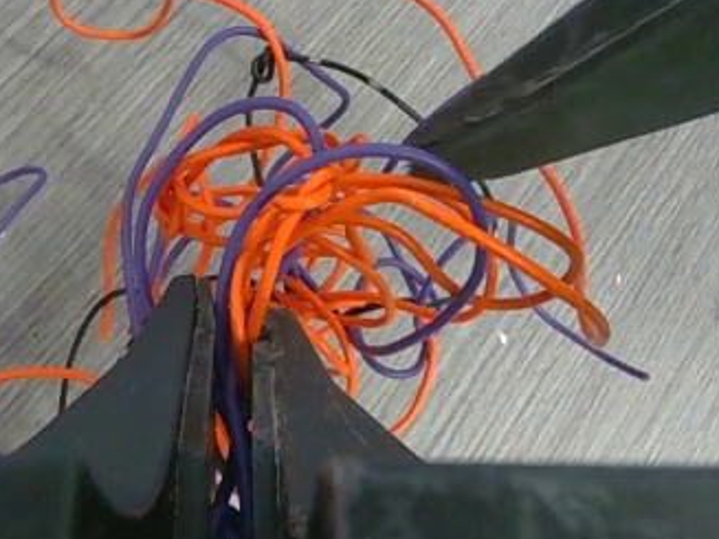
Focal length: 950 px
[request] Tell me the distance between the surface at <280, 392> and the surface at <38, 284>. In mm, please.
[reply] 141
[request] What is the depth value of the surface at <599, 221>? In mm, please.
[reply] 311
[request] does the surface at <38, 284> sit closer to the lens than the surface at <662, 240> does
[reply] Yes.
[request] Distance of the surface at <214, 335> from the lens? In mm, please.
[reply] 126
